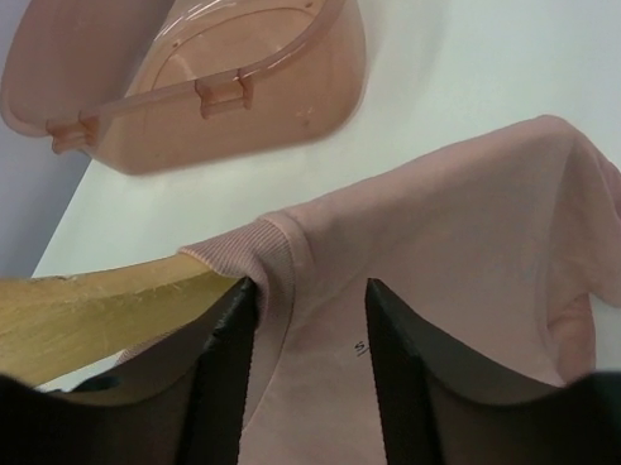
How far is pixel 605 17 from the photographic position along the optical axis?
18.95 inches

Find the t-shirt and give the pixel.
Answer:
(448, 236)

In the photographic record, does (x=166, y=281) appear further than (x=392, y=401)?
Yes

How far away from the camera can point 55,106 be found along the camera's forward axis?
59.7cm

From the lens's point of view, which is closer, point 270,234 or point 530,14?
point 270,234

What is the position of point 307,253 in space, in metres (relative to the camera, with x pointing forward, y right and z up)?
(0.164, -0.001, -0.007)

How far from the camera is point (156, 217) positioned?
1.992ft

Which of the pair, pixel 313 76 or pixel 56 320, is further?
pixel 313 76

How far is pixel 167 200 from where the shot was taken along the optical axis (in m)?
0.611

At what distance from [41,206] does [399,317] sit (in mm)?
691

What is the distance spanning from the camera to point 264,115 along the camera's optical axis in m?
0.481

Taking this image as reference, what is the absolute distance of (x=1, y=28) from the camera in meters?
0.585

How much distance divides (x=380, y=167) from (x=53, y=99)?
405 mm

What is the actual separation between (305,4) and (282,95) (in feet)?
0.856

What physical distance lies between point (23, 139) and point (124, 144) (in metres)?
0.197

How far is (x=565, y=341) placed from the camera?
1.171 feet

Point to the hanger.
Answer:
[44, 312]

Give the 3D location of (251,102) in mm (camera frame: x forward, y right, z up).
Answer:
(434, -52, 114)

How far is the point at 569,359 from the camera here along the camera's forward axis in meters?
0.355
